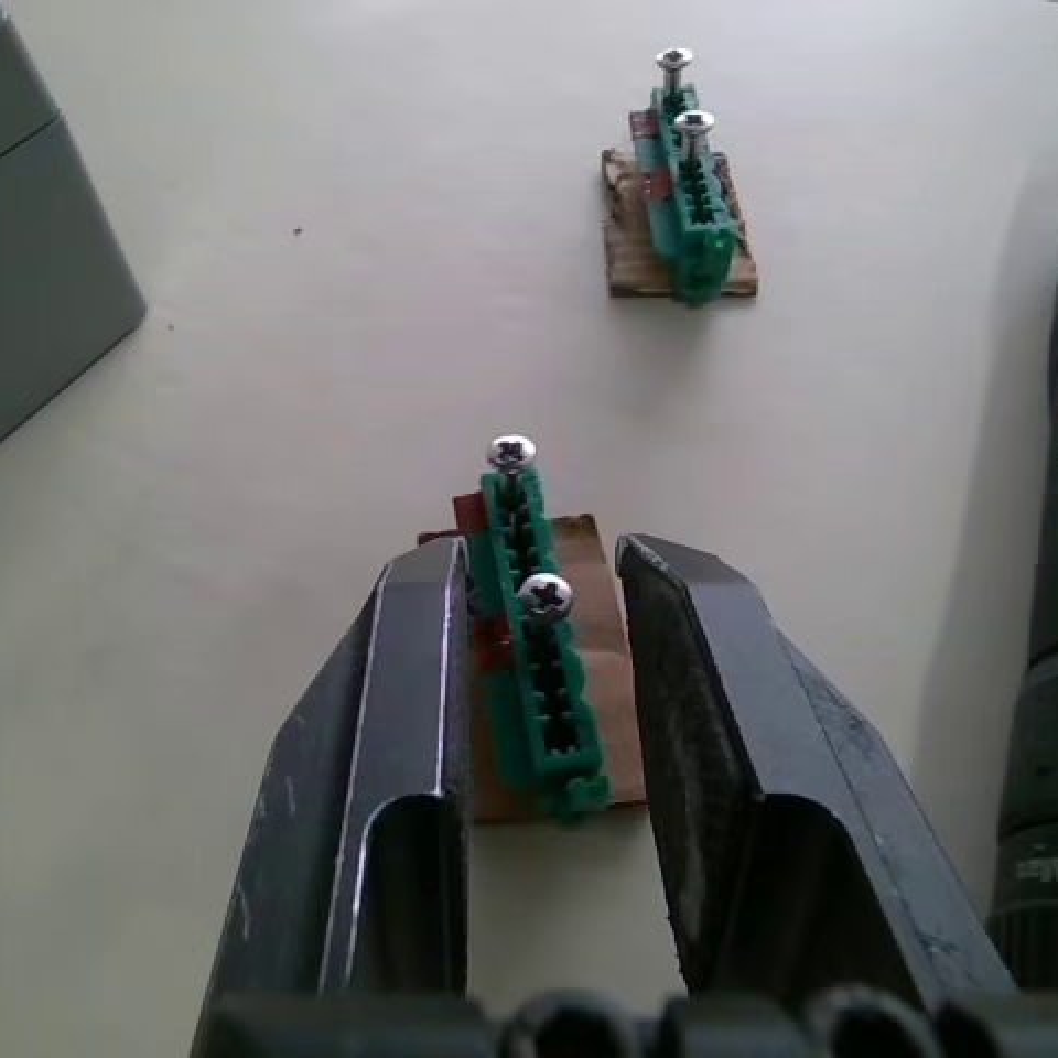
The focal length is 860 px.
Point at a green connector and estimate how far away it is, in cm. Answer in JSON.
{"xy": [545, 726], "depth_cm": 10.2}
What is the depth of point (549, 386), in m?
0.15
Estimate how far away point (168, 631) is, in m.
0.13
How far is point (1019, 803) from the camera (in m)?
0.10
